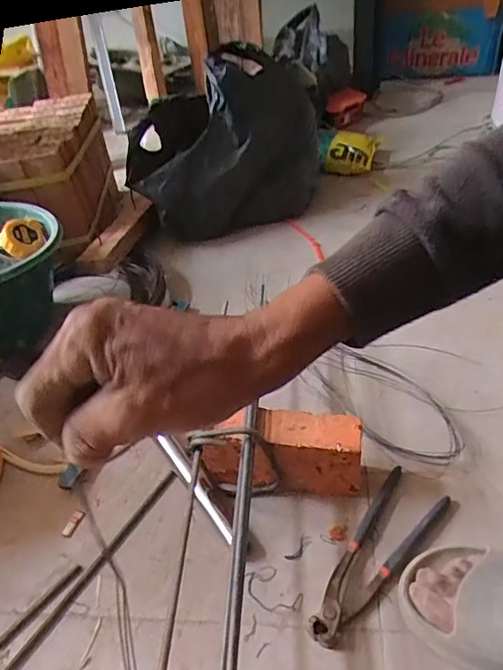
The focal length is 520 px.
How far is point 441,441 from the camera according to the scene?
69.3 centimetres

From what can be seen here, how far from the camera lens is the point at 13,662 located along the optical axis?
0.532 metres

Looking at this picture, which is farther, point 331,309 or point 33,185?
point 33,185

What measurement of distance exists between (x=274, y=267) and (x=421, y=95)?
0.966m

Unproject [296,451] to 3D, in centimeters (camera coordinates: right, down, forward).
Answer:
(5.1, 13.2, 58.4)

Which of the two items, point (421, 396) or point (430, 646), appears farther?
point (421, 396)

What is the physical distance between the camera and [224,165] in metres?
1.071

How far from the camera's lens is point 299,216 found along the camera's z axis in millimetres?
1162

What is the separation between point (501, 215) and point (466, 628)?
0.401 metres

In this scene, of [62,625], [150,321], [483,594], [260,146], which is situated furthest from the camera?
[260,146]

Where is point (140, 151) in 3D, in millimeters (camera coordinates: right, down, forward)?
(-214, -356, 998)

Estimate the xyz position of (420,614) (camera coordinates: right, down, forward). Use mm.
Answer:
(166, 275, 508)

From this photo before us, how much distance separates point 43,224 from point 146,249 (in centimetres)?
20.4

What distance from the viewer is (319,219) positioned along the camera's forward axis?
1.101 meters

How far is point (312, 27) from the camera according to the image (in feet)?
4.594

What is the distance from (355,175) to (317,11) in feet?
1.791

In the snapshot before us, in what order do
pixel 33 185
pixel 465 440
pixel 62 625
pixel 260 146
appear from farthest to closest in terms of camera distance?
pixel 260 146
pixel 33 185
pixel 465 440
pixel 62 625

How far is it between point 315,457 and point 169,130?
28.82 inches

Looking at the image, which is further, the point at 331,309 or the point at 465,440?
the point at 465,440

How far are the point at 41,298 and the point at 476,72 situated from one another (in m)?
1.384

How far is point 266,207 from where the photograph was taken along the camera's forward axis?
118.1 cm

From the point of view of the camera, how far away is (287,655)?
514 millimetres

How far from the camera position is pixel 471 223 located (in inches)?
9.81
